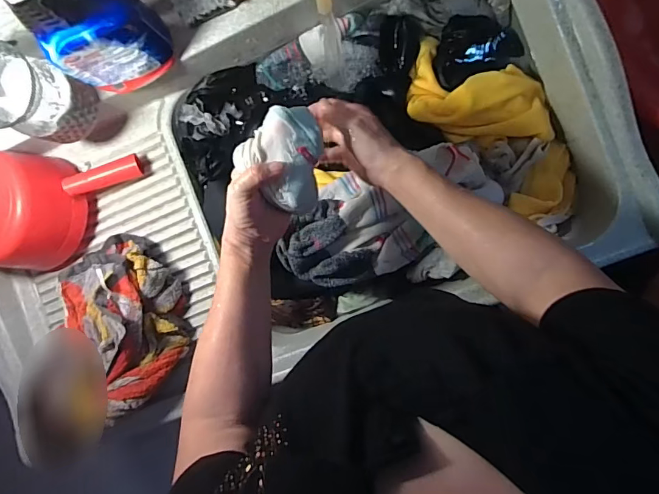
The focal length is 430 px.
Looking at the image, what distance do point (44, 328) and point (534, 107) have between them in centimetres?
85.2

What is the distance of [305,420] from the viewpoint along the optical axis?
0.945 feet

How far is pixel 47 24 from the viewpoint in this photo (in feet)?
1.515

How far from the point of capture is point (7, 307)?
702mm

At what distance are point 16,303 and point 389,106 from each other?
68.3cm

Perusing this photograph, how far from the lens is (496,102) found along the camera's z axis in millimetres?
606

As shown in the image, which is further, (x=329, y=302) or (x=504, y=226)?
(x=329, y=302)

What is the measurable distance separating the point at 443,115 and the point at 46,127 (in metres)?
0.541

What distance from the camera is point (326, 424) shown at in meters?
0.280

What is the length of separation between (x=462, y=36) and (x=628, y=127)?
0.252 metres

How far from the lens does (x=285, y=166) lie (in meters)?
0.464

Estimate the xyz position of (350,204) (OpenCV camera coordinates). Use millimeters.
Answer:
(30, -61, 618)

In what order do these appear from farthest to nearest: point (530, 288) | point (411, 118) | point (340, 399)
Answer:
point (411, 118)
point (530, 288)
point (340, 399)

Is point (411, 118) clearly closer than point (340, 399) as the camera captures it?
No

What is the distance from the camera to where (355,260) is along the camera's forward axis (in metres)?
0.625

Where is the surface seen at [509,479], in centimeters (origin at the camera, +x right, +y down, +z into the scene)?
(8.9, 11.5, 21.5)

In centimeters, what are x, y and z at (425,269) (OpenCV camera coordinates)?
(13.9, 3.2, 62.9)

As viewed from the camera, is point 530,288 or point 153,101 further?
point 153,101

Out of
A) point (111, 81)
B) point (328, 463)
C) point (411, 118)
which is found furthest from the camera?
point (411, 118)

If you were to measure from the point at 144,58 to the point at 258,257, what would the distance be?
0.307 metres

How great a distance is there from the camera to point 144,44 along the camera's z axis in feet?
1.769

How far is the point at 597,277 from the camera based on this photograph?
370 mm

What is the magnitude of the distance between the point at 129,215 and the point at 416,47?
523 mm
